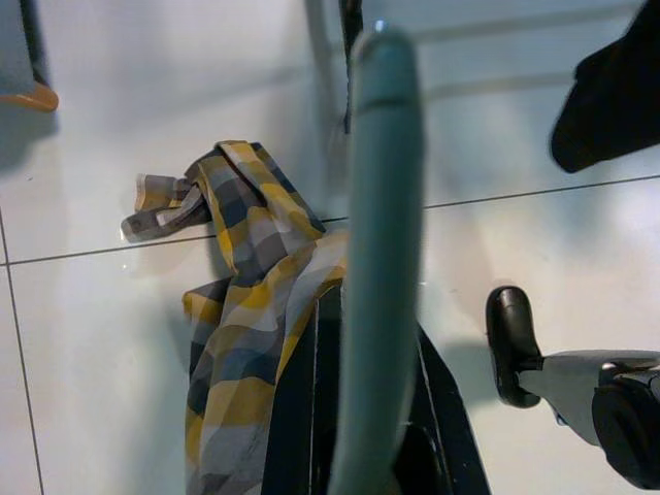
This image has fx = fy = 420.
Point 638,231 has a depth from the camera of 0.699m.
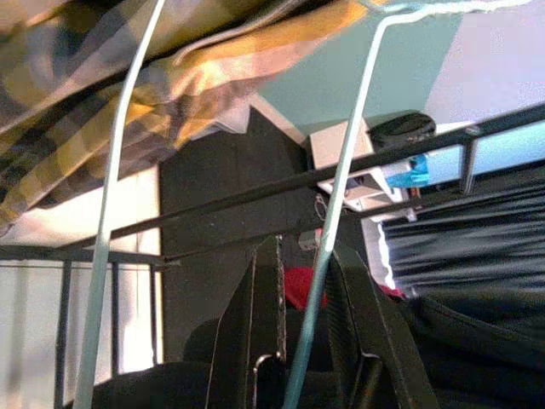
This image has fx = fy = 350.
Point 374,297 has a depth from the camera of 0.077m.
